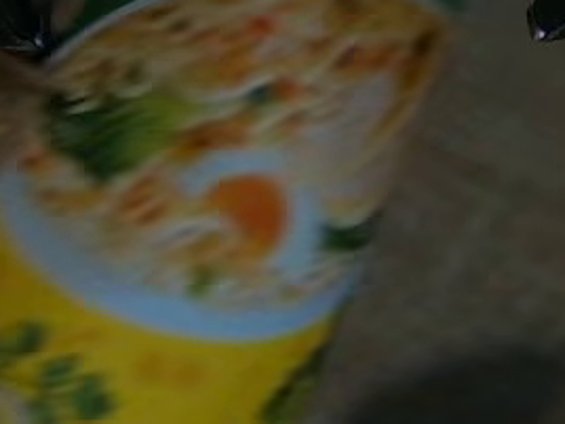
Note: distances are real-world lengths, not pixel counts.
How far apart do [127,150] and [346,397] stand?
13.6 cm

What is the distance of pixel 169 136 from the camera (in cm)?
10.6

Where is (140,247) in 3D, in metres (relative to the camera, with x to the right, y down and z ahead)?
(-0.018, 0.005, 0.106)

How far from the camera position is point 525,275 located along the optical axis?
0.230 meters

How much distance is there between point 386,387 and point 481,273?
0.039 meters

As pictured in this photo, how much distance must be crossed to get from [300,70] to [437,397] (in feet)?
0.482

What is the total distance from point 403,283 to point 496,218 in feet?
0.096

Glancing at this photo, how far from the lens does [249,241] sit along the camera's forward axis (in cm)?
11.1

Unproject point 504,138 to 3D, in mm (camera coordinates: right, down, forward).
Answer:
(54, -18, 211)

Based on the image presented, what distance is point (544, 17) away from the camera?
0.344 feet

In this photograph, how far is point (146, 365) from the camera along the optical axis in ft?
0.368

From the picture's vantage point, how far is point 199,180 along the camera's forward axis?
10.7 cm

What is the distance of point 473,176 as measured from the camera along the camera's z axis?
21.2cm

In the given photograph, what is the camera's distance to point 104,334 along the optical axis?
0.108 metres

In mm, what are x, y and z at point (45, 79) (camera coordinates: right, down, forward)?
(-32, -18, 110)

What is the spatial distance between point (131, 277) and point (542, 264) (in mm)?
152

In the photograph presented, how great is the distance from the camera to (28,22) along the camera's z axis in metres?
0.095
